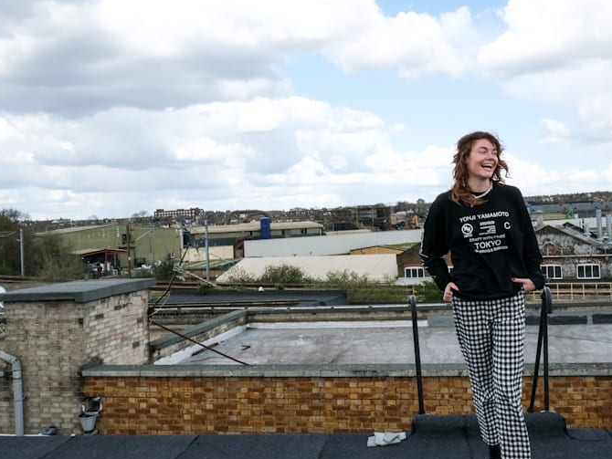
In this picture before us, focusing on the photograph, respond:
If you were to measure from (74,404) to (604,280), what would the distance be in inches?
1643

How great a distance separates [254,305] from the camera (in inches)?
856

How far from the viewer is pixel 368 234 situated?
248ft

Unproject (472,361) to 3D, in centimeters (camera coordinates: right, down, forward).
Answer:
(84, 67, 317)

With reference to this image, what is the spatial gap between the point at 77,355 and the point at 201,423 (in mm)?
1590

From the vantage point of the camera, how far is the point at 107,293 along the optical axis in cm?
733

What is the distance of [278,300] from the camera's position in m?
22.5

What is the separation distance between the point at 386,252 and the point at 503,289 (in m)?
60.9

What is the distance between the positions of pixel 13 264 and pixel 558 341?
5693 cm

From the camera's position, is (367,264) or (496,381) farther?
(367,264)

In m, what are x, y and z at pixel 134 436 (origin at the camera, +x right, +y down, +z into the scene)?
(-1.15, 1.40, 4.31)

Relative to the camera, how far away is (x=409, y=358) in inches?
375

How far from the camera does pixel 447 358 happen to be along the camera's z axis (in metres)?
9.39

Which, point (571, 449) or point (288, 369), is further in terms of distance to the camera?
point (288, 369)

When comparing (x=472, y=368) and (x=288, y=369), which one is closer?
(x=472, y=368)

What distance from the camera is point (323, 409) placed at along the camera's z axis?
20.3 ft

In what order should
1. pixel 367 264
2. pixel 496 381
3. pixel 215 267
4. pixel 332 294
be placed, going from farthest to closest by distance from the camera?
pixel 215 267 → pixel 367 264 → pixel 332 294 → pixel 496 381

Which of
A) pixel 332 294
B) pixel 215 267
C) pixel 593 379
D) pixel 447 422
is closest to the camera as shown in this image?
pixel 447 422

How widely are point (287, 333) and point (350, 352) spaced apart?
2.58 m

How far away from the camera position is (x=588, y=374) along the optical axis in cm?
579

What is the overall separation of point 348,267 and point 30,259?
1134 inches

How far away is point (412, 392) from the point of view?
6.03m

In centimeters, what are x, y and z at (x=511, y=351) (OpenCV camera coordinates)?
(99, 59, 303)
